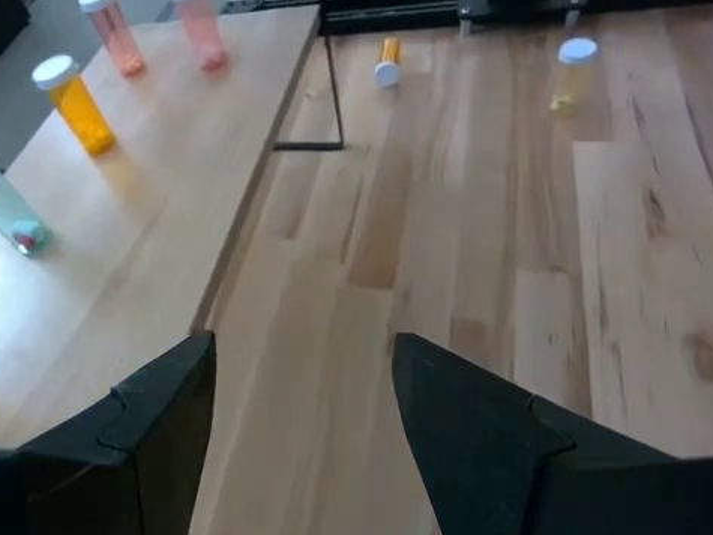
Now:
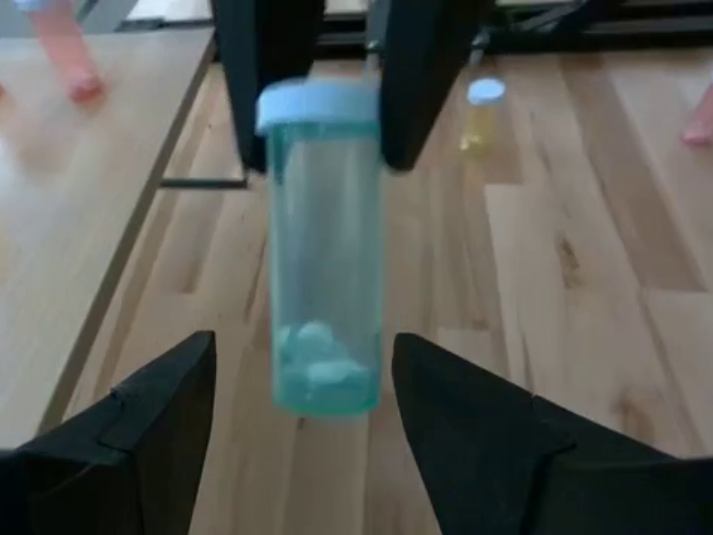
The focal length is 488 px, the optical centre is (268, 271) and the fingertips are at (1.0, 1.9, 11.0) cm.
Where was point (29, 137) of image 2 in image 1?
[170, 103]
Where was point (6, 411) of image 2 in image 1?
[166, 312]
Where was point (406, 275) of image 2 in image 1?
[488, 225]
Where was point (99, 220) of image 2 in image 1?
[233, 165]
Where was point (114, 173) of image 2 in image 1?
[242, 129]
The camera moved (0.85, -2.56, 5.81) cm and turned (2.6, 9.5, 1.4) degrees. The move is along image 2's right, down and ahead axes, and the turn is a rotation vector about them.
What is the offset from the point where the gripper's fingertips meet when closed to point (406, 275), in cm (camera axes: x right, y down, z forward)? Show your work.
In image 1: (488, 225)
Lens distortion: small
Without the rotation = (488, 225) rotated by (-2.6, -9.5, -1.4) degrees = (395, 245)
Shift in y = 245 − 275 = -30 px
Pixels from centre = 245 − 271 = -26 px
Depth = (focal length × move down − pixels from centre × move ahead) / shift = (488 × (-2.56) − (-26) × 5.81) / (-30) = (-1249.28 − (-151.06)) / (-30) = -1098.22 / (-30) = 36.6 cm
Right of the camera = (x − centre x) × depth / focal length = (406 − 268) × 36.6 / 488 = 10.3 cm
Down from the camera = (y − centre y) × depth / focal length = (275 − 271) × 36.6 / 488 = 0.3 cm
From the fingertips = (right, down, depth) − fingertips = (10.3, 0.3, 36.6) − (1.0, 1.9, 11.0) = (9.3, -1.6, 25.6) cm
Between the fingers? no
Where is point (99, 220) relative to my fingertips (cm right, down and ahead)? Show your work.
In image 1: (233, 165)
Lens distortion: small
Without the rotation = (233, 165) rotated by (-2.6, -9.5, -1.4) degrees = (148, 187)
Shift in x = 148 − 99 = 49 px
Pixels from centre = 148 − 268 = -120 px
Depth = (focal length × move right − pixels from centre × move ahead) / shift = (488 × 0.85 − (-120) × 5.81) / 49 = (414.8 − (-697.2)) / 49 = 1112 / 49 = 22.7 cm
Right of the camera = (x − centre x) × depth / focal length = (99 − 268) × 22.7 / 488 = -7.9 cm
Down from the camera = (y − centre y) × depth / focal length = (220 − 271) × 22.7 / 488 = -2.4 cm
From the fingertips = (right, down, depth) − fingertips = (-7.9, -2.4, 22.7) − (1.0, 1.9, 11.0) = (-8.9, -4.3, 11.7) cm
Between the fingers? no
